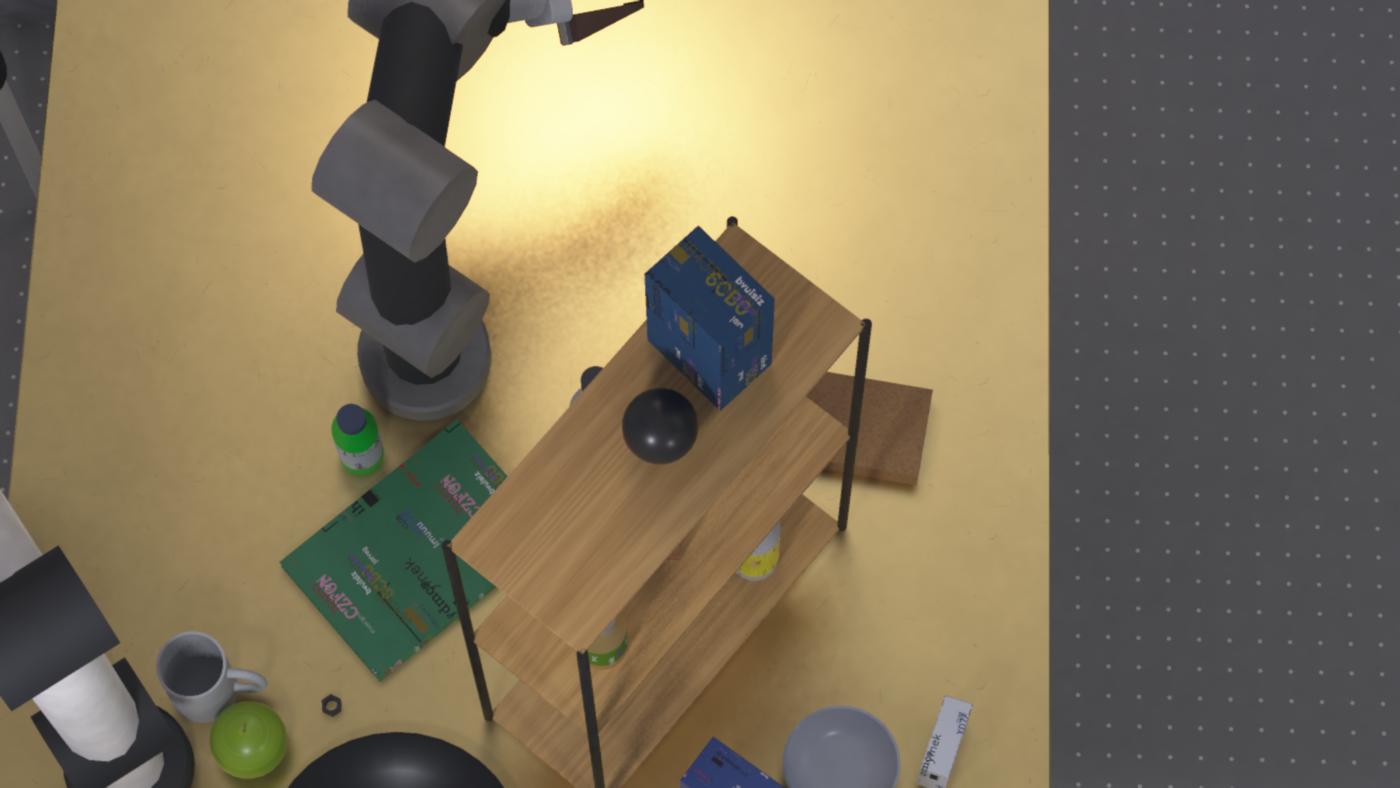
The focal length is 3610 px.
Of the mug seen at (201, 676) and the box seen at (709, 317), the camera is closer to the box.
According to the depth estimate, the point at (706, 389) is 3.15 m from the camera.
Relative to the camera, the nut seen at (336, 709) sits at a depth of 3.71 m.
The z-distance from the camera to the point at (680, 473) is 3.15 m.
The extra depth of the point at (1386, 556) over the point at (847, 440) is 1.18 m.
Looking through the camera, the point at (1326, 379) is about 4.75 m away.
